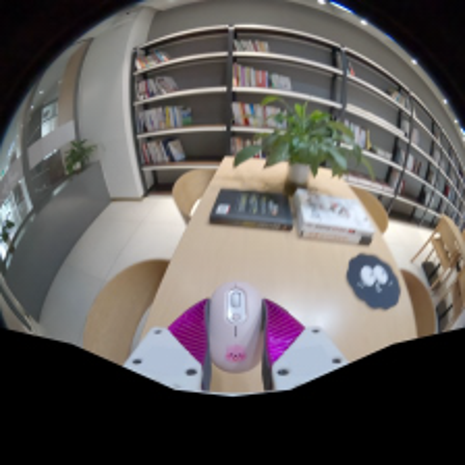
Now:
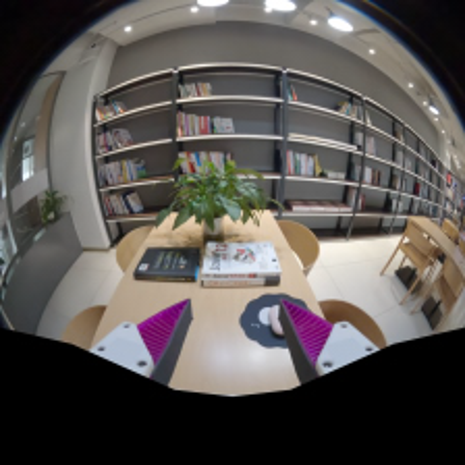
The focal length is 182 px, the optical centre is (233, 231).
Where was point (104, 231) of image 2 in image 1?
[139, 179]
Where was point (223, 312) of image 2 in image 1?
[329, 268]
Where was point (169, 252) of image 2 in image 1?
[252, 194]
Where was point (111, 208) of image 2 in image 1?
[148, 156]
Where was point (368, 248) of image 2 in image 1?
[401, 233]
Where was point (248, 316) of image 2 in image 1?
[352, 274]
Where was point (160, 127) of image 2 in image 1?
[211, 77]
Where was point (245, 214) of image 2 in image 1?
[338, 167]
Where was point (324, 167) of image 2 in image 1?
[374, 143]
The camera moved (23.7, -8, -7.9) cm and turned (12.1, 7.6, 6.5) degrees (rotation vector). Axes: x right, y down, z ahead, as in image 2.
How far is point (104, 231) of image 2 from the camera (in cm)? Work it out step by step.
In image 1: (139, 179)
Lens distortion: too large to triangulate
Estimated depth: about 203.4 cm
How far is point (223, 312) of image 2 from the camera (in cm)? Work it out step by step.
In image 1: (329, 268)
Lens distortion: too large to triangulate
Estimated depth: about 50.3 cm
